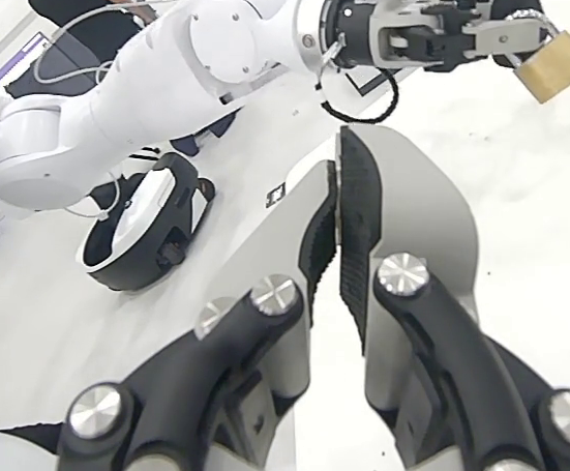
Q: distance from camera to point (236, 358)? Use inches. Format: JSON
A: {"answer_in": 3.2}
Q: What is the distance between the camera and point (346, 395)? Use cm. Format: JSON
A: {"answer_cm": 39.7}
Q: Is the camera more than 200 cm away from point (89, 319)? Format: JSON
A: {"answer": true}
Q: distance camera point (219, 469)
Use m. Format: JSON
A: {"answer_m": 0.072}
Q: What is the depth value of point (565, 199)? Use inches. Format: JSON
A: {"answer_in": 13.8}
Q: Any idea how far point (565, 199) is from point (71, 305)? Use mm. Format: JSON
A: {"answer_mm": 3282}
